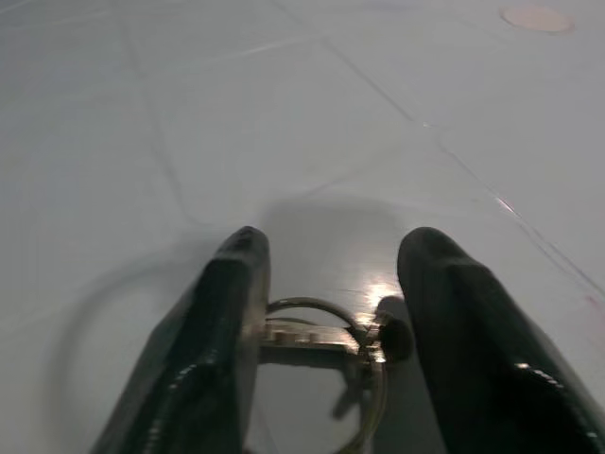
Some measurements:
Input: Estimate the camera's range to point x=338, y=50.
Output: 22.9 centimetres.
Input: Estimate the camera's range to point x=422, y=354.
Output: 9.5 centimetres.
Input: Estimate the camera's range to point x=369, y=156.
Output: 15.9 centimetres.
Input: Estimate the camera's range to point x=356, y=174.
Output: 15.1 centimetres.
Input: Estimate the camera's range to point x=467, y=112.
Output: 18.5 centimetres.
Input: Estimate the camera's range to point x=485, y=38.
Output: 24.9 centimetres.
